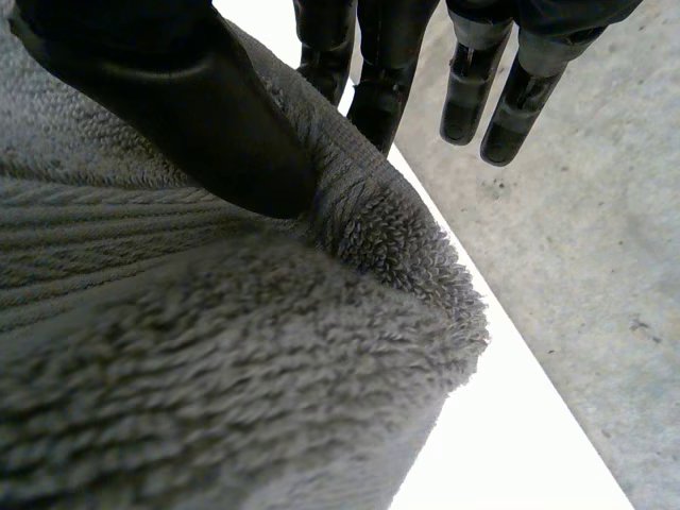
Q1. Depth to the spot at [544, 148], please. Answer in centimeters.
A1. 46.1

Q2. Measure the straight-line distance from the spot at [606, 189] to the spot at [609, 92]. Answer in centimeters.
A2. 9.9

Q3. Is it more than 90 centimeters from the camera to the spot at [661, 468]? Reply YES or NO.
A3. NO

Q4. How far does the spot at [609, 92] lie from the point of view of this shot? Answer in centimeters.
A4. 42.7

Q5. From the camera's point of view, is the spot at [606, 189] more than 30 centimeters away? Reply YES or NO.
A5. YES

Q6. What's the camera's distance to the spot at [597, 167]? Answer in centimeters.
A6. 43.4

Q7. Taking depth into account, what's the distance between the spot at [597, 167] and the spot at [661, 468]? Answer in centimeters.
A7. 30.6

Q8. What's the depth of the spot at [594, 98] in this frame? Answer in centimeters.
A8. 43.4

